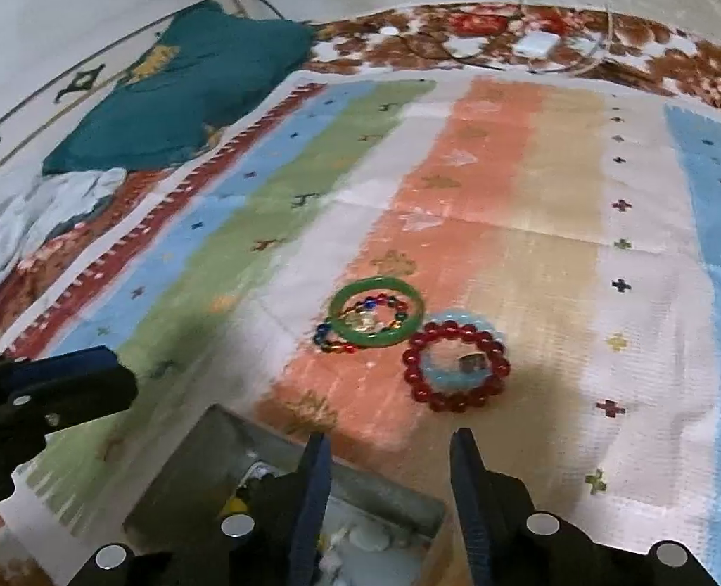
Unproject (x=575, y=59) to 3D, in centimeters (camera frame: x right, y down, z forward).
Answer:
(39.7, -46.6, 67.3)

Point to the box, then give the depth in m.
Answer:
(202, 466), 0.220 m

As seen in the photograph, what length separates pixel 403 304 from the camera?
13.37 inches

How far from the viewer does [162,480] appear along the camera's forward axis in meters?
0.196

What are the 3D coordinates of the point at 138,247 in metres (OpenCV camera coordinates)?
(-0.289, -0.065, 0.510)

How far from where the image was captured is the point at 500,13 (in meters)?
0.829

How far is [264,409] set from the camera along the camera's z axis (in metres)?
0.296

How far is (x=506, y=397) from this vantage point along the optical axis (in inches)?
10.36

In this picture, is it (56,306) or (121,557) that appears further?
(56,306)

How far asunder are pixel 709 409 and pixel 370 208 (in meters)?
0.360

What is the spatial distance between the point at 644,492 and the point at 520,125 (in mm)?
481

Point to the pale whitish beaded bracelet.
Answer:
[361, 568]

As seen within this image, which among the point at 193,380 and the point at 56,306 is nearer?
the point at 193,380

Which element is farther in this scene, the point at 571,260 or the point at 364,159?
the point at 364,159

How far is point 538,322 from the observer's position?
0.983 feet

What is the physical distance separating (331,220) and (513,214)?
18.2 centimetres

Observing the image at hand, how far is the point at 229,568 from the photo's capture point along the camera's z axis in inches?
2.39

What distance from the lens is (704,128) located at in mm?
468

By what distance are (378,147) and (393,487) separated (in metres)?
0.458
